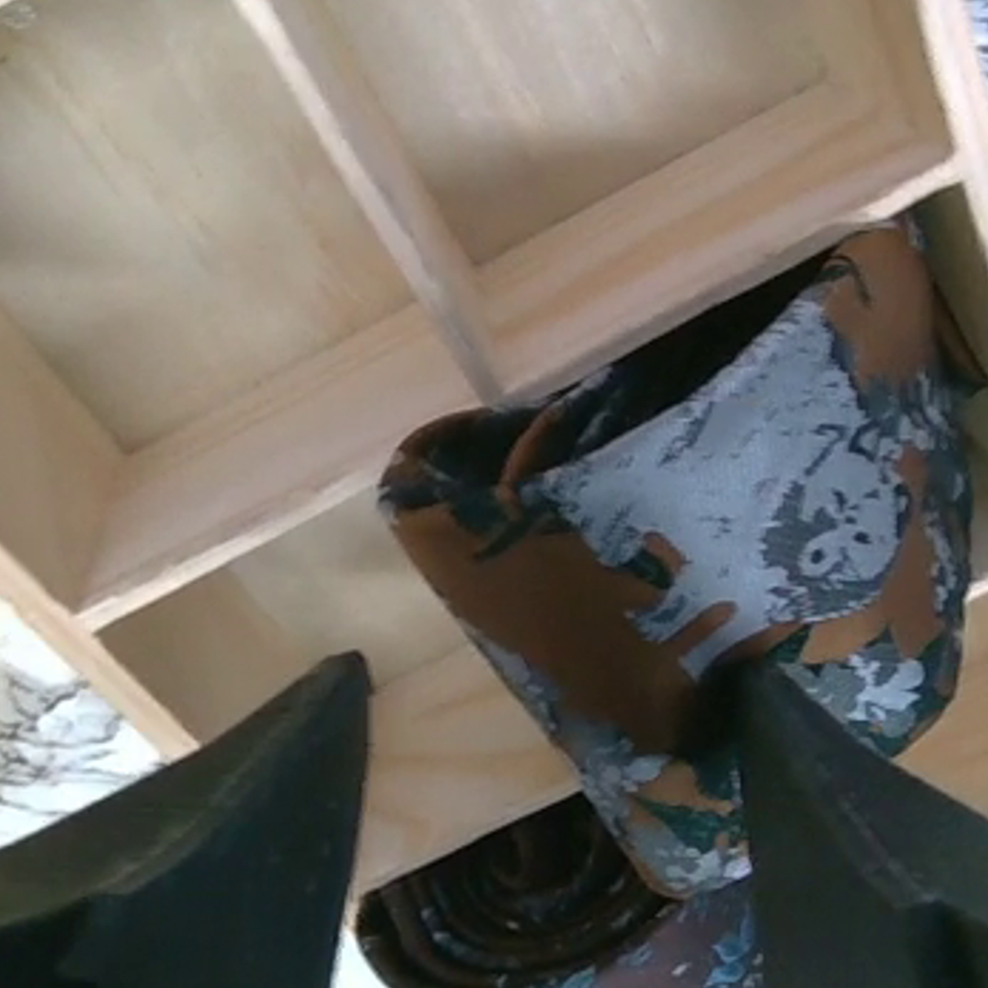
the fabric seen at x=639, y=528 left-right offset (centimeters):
1.1 to the right
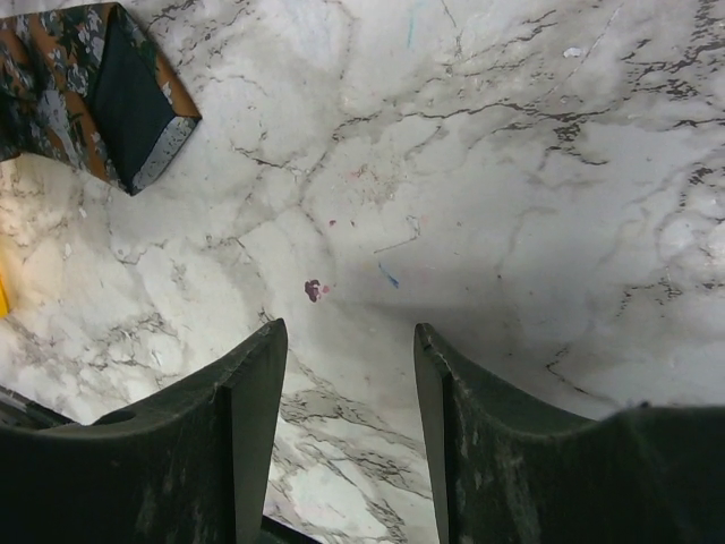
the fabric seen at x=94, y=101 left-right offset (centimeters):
11.8 to the left
